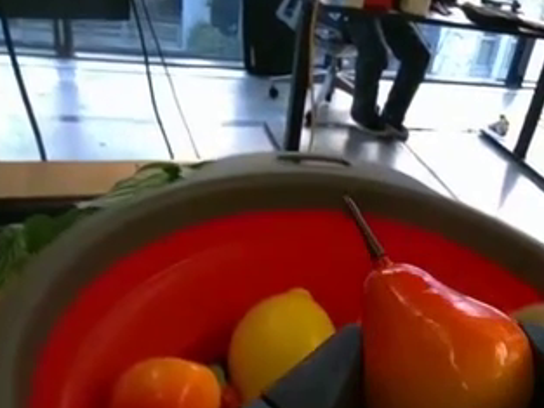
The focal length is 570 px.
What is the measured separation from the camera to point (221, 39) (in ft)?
12.097

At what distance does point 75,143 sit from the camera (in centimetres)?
258.8

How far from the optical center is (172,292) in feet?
0.730

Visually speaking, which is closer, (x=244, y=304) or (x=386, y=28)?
(x=244, y=304)

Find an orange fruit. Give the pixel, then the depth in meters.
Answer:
[167,407], 0.177 meters

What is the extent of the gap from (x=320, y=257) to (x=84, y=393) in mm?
108

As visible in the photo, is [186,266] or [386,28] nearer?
[186,266]

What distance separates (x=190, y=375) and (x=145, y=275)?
0.045 m

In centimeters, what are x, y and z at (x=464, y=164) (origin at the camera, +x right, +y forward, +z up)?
(102.9, 291.0, 22.0)

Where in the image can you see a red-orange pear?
(435, 360)

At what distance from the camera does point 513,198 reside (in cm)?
260.4

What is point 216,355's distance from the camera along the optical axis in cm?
23.3

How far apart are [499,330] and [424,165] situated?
285.3cm

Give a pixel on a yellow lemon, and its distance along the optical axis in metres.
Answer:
[284,337], 0.218 metres

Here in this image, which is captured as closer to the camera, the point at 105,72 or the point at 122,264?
the point at 122,264

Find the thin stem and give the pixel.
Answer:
[365,233]

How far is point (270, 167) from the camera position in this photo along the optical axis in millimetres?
252

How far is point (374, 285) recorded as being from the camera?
0.326ft

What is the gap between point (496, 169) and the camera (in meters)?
2.890

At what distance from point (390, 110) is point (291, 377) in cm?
315.7

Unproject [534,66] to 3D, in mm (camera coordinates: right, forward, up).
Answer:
(1915, 3920, 1024)
